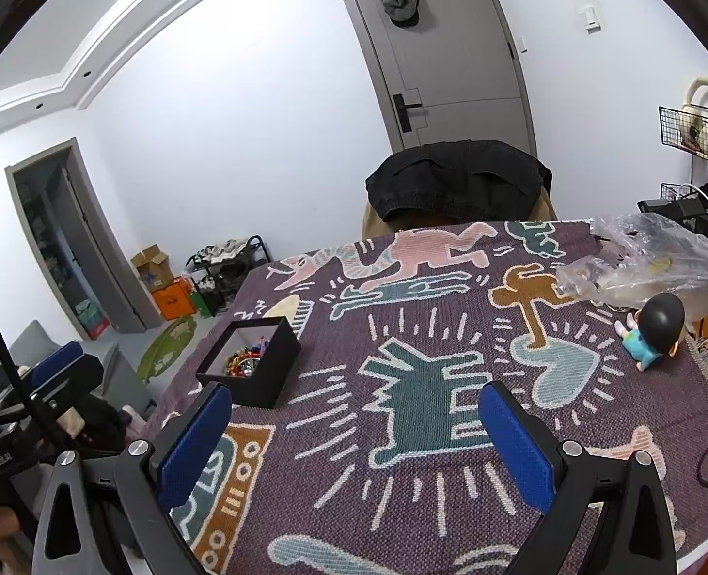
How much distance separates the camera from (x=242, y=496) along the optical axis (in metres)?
0.238

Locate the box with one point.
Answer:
(252,365)

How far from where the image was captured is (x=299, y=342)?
1.458 feet

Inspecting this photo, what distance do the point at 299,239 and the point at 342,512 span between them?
1.919m

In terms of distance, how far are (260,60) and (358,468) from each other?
2.003 m

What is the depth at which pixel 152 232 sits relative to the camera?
7.006ft

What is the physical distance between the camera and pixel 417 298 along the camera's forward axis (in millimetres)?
451

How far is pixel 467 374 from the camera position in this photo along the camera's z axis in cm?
30.4

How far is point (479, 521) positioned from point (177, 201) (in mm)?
2457

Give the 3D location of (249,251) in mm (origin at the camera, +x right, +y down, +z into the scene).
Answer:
(-707, -246, 1930)

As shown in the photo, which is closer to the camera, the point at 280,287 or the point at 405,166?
the point at 280,287

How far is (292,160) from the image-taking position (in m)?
1.718

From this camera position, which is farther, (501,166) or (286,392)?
(501,166)

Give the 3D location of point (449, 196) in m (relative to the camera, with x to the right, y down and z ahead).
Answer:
(0.246, -0.235, 0.719)

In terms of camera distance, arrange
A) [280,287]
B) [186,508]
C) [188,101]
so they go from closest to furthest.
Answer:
[186,508], [280,287], [188,101]

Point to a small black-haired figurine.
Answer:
(654, 329)

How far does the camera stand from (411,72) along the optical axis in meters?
1.332

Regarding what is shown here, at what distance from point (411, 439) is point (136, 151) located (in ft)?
8.627

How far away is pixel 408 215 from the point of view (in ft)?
2.474

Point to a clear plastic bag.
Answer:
(649,264)
